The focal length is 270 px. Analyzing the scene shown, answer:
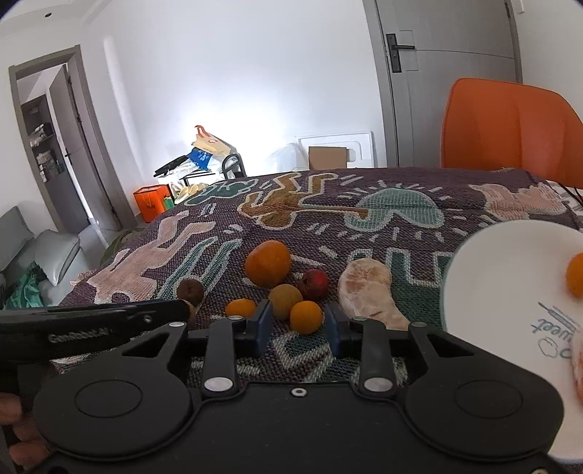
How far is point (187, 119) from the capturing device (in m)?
1.80

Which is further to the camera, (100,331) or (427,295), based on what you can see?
(427,295)

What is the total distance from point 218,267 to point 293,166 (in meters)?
1.36

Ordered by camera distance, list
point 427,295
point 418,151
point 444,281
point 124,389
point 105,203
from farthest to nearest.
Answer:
point 105,203 → point 418,151 → point 427,295 → point 444,281 → point 124,389

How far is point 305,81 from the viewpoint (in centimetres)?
142.2

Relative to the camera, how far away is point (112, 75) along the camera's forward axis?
5.581 feet

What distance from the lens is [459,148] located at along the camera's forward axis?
19.81 inches

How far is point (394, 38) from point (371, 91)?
0.36 meters

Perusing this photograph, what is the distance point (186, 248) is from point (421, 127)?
58.23 inches

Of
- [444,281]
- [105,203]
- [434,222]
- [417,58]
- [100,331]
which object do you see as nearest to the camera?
[100,331]

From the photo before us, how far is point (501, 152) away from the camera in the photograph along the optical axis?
0.50 metres

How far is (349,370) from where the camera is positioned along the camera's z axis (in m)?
0.16

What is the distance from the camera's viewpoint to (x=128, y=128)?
2003 mm

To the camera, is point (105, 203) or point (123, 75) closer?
point (123, 75)

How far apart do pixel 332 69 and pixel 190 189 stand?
132.0 cm

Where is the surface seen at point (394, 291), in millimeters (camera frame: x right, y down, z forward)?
(75, 39, 203)

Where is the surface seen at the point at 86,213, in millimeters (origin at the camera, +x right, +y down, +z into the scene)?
(-2923, -390, 2859)

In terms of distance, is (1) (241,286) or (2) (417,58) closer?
(1) (241,286)

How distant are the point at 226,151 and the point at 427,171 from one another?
62.50 inches

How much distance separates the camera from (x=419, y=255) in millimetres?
232

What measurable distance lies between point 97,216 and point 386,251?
134.14 inches

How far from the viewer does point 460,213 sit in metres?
0.27

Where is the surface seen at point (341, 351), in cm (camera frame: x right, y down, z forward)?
(1.5, 3.9, 9.1)
